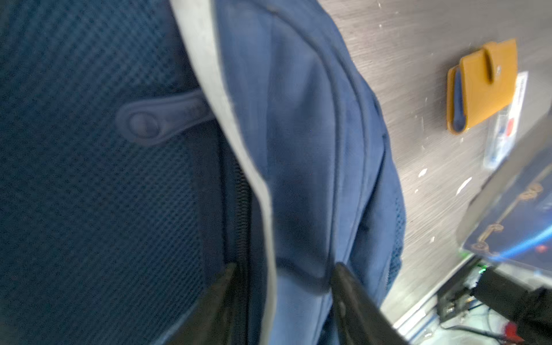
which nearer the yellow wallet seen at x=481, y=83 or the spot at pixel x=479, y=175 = The yellow wallet seen at x=481, y=83.
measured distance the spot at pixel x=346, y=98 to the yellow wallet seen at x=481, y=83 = 242mm.
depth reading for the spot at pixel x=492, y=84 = 220mm.
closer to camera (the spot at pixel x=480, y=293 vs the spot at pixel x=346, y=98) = The spot at pixel x=346, y=98.
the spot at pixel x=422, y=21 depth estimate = 185mm.
